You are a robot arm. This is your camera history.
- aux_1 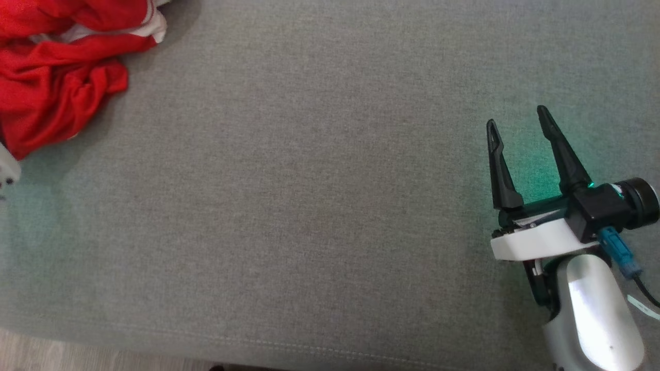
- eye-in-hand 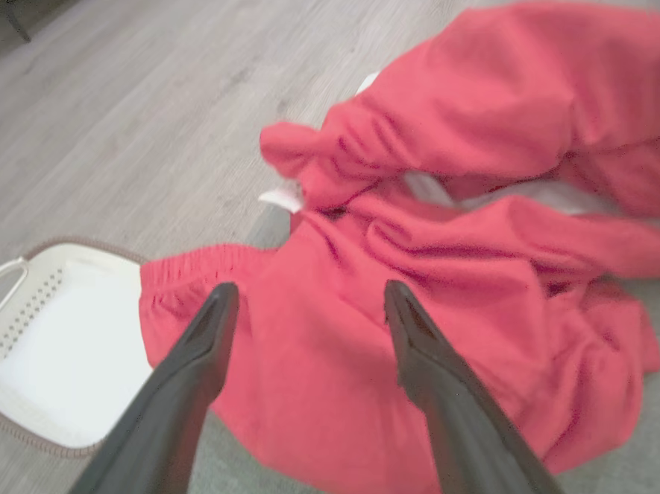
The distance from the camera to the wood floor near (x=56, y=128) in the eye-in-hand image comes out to 90.8 centimetres.
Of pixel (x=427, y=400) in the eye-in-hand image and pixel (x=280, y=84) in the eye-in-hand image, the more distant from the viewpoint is pixel (x=280, y=84) in the eye-in-hand image.
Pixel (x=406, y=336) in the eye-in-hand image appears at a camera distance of 8.3 centimetres.
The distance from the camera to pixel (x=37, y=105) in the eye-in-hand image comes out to 97.2 centimetres.
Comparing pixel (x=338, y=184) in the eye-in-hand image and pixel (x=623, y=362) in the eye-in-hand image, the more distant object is pixel (x=338, y=184) in the eye-in-hand image.
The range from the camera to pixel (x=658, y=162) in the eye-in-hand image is 14.1 centimetres.
